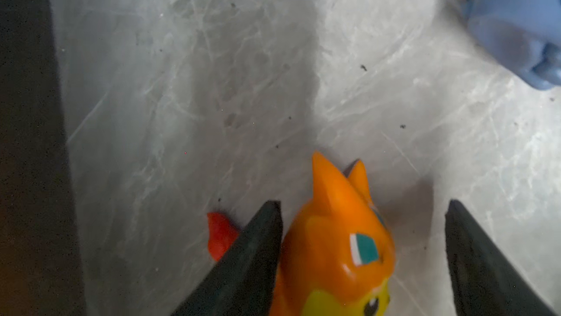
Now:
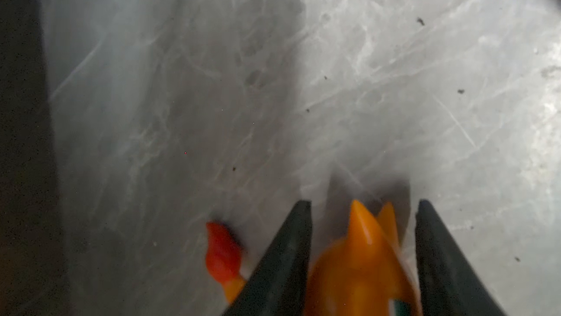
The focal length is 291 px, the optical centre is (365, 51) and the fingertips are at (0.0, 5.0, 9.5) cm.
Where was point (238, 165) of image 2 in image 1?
[223, 196]
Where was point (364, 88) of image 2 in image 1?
[322, 125]
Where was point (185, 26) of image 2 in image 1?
[173, 78]
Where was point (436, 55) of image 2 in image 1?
[379, 95]
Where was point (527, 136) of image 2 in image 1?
[462, 164]
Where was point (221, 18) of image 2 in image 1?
[202, 70]
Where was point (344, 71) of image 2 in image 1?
[305, 112]
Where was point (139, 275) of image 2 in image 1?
[144, 298]
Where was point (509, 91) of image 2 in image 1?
[443, 124]
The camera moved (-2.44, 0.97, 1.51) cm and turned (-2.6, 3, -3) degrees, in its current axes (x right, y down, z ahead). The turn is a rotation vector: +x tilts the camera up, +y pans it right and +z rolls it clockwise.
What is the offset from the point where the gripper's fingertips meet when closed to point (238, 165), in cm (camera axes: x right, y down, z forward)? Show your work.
Same point in image 1: (223, 196)
Lens distortion: small
With the camera's turn undone = (223, 196) rotated by (2.6, -3, 3) degrees = (200, 176)
Disparity in x = 200 − 238 = -38 px
Pixels from centre = 200 − 365 = -165 px
Depth = (focal length × move right − pixels from centre × move ahead) ÷ disparity = (291 × (-2.44) − (-165) × 1.51) ÷ (-38) = (-710.04 − (-249.15)) ÷ (-38) = -460.89 ÷ (-38) = 12.1 cm
Right of the camera ≈ -5.3 cm
Down from the camera ≈ 4.4 cm
Offset = (right, down, depth) − fingertips = (-5.3, 4.4, 12.1) − (0.0, 5.0, 9.5) = (-5.3, -0.6, 2.6) cm
Is that point where the fingertips would close? no
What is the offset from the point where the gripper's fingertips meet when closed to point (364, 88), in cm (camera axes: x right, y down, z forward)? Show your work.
Same point in image 1: (322, 125)
Lens distortion: small
With the camera's turn undone = (322, 125) rotated by (2.6, -3, 3) degrees = (303, 109)
Disparity in x = 303 − 364 = -61 px
Pixels from centre = 303 − 365 = -62 px
Depth = (focal length × move right − pixels from centre × move ahead) ÷ disparity = (291 × (-2.44) − (-62) × 1.51) ÷ (-61) = (-710.04 − (-93.62)) ÷ (-61) = -616.42 ÷ (-61) = 10.1 cm
Right of the camera = (x − centre x) × depth ÷ focal length = (364 − 365) × 10.1 ÷ 291 = 0.0 cm
Down from the camera = (y − centre y) × depth ÷ focal length = (88 − 51) × 10.1 ÷ 291 = 1.3 cm
Offset = (right, down, depth) − fingertips = (0.0, 1.3, 10.1) − (0.0, 5.0, 9.5) = (0.0, -3.7, 0.6) cm
Is that point where the fingertips would close? no
